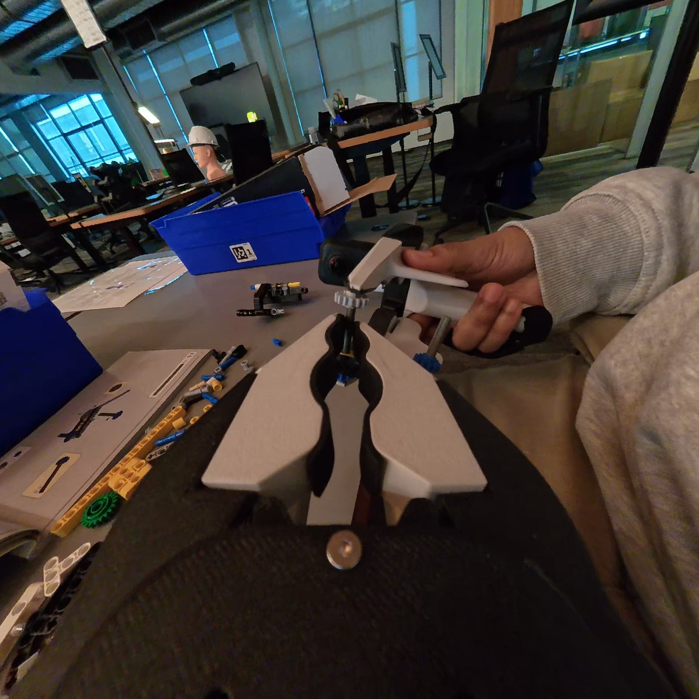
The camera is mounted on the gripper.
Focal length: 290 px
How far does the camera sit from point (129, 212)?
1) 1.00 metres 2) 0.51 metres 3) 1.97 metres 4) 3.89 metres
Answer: 3) 1.97 metres
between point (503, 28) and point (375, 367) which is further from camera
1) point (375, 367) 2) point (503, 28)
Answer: 2) point (503, 28)
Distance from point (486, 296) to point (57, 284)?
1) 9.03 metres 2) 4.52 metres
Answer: 2) 4.52 metres
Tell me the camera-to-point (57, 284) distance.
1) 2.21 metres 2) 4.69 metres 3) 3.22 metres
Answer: 3) 3.22 metres
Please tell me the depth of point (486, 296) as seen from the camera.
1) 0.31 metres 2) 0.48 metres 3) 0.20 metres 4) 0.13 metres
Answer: 3) 0.20 metres
